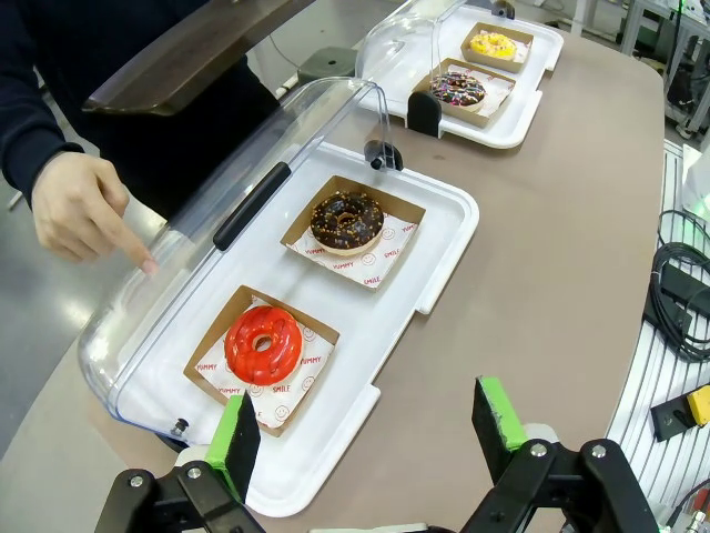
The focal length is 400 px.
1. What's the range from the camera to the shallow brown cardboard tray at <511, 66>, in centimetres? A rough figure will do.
Approx. 65 centimetres
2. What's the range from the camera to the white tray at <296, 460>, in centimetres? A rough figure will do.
Approx. 39 centimetres
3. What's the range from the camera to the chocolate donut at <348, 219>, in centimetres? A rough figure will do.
Approx. 50 centimetres
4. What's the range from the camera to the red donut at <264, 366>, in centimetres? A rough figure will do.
Approx. 41 centimetres
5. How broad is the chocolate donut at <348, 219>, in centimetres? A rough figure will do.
Approx. 9 centimetres
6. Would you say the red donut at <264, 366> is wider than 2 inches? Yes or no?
Yes
